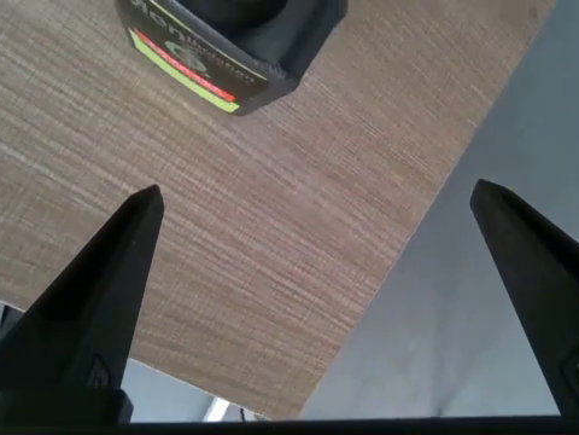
### Can you tell how far the point at column 328, row 344 is from the camera? Answer in cm. Number only.
24.4

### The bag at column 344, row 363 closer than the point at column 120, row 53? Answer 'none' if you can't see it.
none

### Locate a dark flat bottle with one point. Answer 'none' if you can't see it.
column 232, row 48

